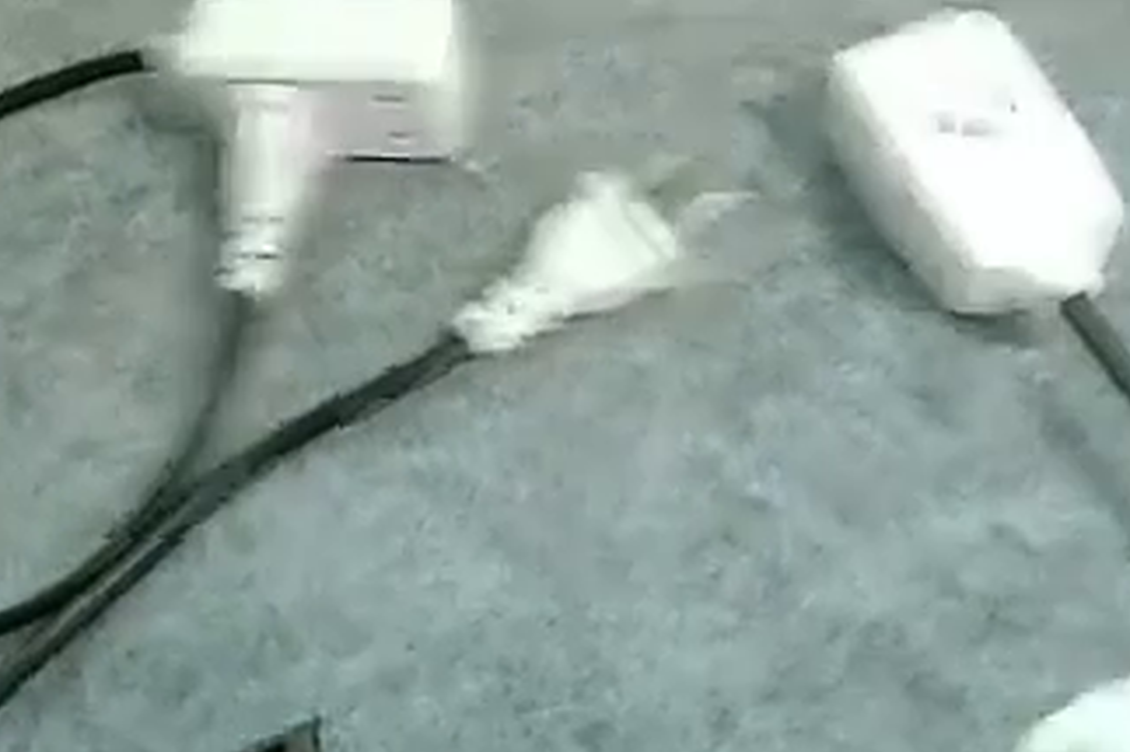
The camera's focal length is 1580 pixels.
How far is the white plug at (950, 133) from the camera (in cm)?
28.1
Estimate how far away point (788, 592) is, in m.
0.258
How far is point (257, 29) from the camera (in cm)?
28.9
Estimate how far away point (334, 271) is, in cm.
29.8
